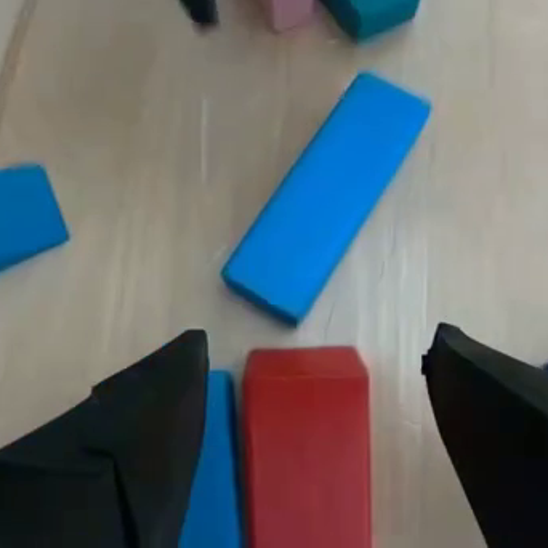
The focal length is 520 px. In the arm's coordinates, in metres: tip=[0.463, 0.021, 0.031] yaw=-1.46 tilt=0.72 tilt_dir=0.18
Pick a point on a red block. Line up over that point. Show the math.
Red block: at (305, 436)
Going straight down, the gripper lands at: (316, 361)
Error right in the picture ≈ -0.003 m
Error up in the picture ≈ -0.017 m
Picture right, in the arm's axes = (cos(yaw), sin(yaw)) = (cos(-1.46), sin(-1.46)) = (0.111, -0.994)
Picture up, in the arm's axes = (-sin(yaw), cos(yaw)) = (0.994, 0.111)
Move = error right × picture right + error up × picture up = -0.003 × (0.111, -0.994) + (-0.017) × (0.994, 0.111) = (-0.017, 0.001) m
Target = tip + move = (0.463, 0.021) + (-0.017, 0.001) = (0.446, 0.022) m
Length of the move = √((-0.017)² + 0.001²) = 0.017 m
Lined up to begin with (within 0.02 m)? 0.017 < 0.02, so yes
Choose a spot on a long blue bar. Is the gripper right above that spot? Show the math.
Long blue bar: at (329, 194)
Going straight down, the gripper lands at: (316, 361)
Error right in the picture ≈ 0.004 m
Error up in the picture ≈ 0.047 m
Picture right, in the arm's axes = (cos(yaw), sin(yaw)) = (cos(-1.46), sin(-1.46)) = (0.111, -0.994)
Picture up, in the arm's axes = (-sin(yaw), cos(yaw)) = (0.994, 0.111)
Move = error right × picture right + error up × picture up = 0.004 × (0.111, -0.994) + 0.047 × (0.994, 0.111) = (0.047, 0.001) m
Target = tip + move = (0.463, 0.021) + (0.047, 0.001) = (0.510, 0.022) m
Length of the move = √(0.047² + 0.001²) = 0.047 m
Lined up (within 0.02 m)? 0.047 ≥ 0.02, so no
